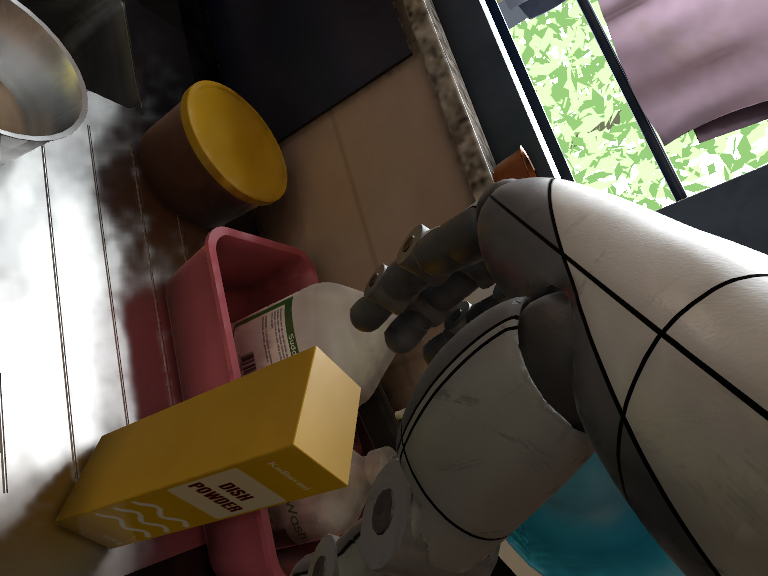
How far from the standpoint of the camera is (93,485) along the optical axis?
31.0cm

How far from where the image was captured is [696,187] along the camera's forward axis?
3520 mm

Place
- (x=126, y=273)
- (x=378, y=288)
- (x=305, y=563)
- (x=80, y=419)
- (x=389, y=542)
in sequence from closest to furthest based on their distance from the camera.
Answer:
(x=389, y=542)
(x=305, y=563)
(x=378, y=288)
(x=80, y=419)
(x=126, y=273)

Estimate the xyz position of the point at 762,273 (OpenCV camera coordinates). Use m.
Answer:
(0.049, -0.002, 0.067)

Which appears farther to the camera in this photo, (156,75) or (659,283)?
(156,75)

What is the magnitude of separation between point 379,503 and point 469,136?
1.328 ft

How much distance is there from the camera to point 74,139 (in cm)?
42.6

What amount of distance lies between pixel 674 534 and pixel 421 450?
43 millimetres

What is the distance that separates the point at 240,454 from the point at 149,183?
0.33m

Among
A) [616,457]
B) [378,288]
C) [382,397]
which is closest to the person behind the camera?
[616,457]

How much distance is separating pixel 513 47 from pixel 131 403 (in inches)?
21.68

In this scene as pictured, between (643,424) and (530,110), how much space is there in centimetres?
54.9

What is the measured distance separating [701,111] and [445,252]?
384mm

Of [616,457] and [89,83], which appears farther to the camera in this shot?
[89,83]

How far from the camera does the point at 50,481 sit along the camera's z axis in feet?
1.03

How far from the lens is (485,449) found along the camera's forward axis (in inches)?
3.39

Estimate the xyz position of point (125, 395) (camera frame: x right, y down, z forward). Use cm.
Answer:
(-19.0, 7.9, 37.8)

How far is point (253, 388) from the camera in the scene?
279mm

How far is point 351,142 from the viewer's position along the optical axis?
544 millimetres

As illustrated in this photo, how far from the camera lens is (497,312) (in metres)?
0.09

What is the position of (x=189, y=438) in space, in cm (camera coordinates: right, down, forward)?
(-10.7, 8.3, 28.2)

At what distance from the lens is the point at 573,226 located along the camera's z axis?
94mm

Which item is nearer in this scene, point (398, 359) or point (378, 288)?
point (378, 288)
